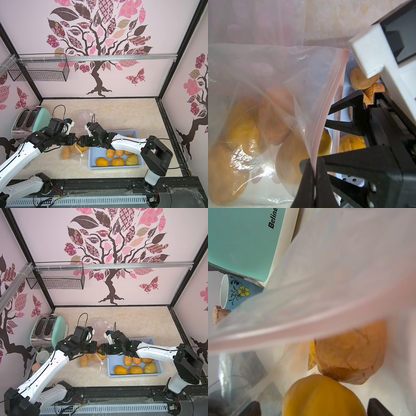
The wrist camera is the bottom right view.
Does the end effector need a leftward or rightward shift to align with the flowered mug @ (237,292)? Left
How much more must the gripper move forward for its fingers to be level with the flowered mug @ (237,292), in millimeters? Around 280mm
